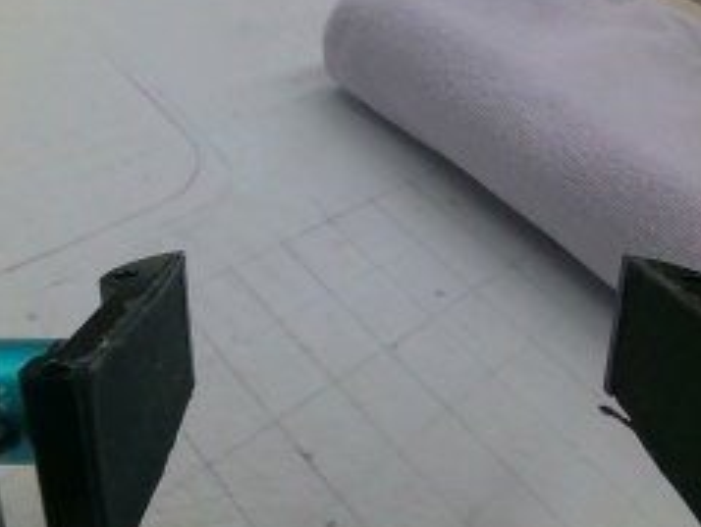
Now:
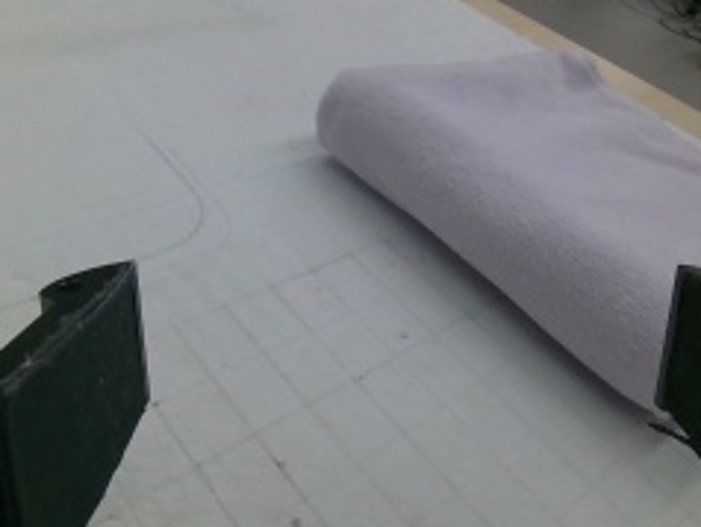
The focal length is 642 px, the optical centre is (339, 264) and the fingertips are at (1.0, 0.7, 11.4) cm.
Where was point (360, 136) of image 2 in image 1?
[376, 62]
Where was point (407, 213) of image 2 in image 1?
[435, 150]
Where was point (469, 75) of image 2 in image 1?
out of view
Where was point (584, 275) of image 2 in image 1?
[650, 213]
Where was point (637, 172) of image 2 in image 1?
[694, 89]
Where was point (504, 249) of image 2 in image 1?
[552, 187]
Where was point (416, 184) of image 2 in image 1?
[445, 114]
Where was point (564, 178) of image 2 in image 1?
[615, 99]
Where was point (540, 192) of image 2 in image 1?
[592, 117]
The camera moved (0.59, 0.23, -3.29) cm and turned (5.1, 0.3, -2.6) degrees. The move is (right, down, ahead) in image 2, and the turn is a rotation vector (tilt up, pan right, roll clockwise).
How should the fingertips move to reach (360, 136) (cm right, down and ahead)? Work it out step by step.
In image 1: (376, 62)
Lens distortion: small
Corrected for the turn = (376, 62) rotated by (-5.1, -0.3, 2.6) degrees = (379, 125)
Shift in x = 379 - 360 = 19 px
Pixels from centre = 379 - 339 = 40 px
Depth = (focal length · move right - pixels from centre · move ahead) / shift = (642 · 0.59 - 40 · (-3.29)) / 19 = (378.78 - (-131.6)) / 19 = 510.38 / 19 = 26.9 cm
Right of the camera = (x - centre x) · depth / focal length = (360 - 339) · 26.9 / 642 = 0.9 cm
Down from the camera = (y - centre y) · depth / focal length = (136 - 264) · 26.9 / 642 = -5.4 cm
From the fingertips = (right, down, depth) - fingertips = (0.9, -5.4, 26.9) - (1.0, 0.7, 11.4) = (-0.1, -6.1, 15.5) cm
If I closed now, would that point be between the fingertips? no
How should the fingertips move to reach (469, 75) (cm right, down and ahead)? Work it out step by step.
In image 1: out of view, so can't triangulate
Depth ≈ 30.4 cm
Right of the camera = (x - centre x) · depth / focal length = (469 - 339) · 30.4 / 642 = 6.2 cm
Down from the camera = (y - centre y) · depth / focal length = (75 - 264) · 30.4 / 642 = -8.9 cm
From the fingertips = (right, down, depth) - fingertips = (6.2, -8.9, 30.4) - (1.0, 0.7, 11.4) = (5.2, -9.6, 19.0) cm
If I closed now, would that point be between the fingertips? no
